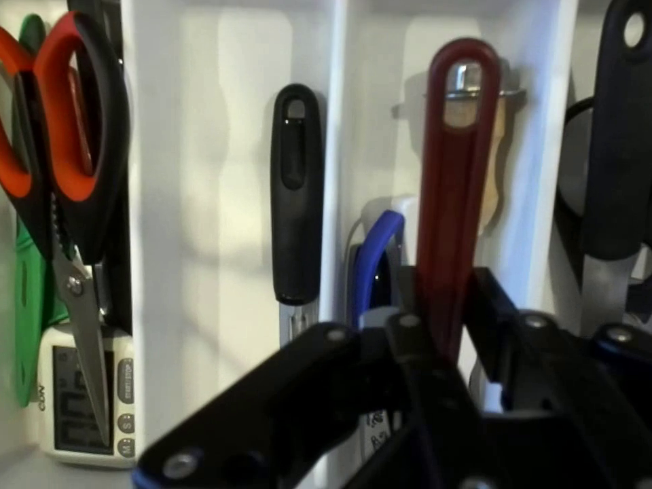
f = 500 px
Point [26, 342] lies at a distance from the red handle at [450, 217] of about 25 centimeters.
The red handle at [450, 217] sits 15 centimeters from the camera.
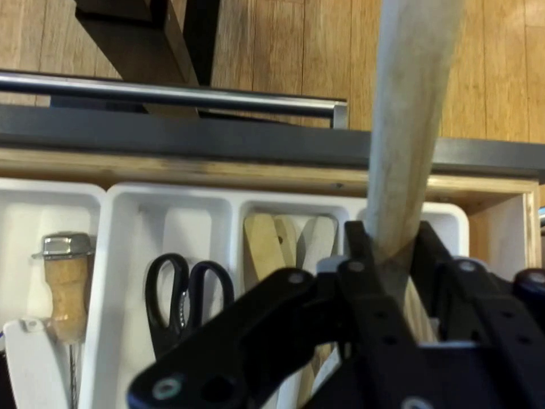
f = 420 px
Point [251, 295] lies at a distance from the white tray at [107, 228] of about 24 centimeters.
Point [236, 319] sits 10 centimeters from the camera.
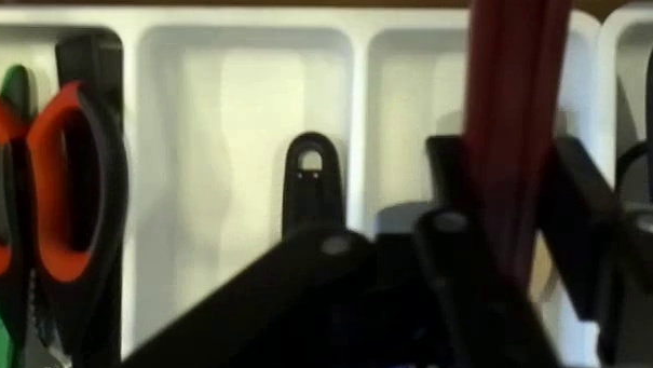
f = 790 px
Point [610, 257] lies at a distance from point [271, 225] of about 25 centimeters.
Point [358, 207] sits 32 centimeters from the camera.
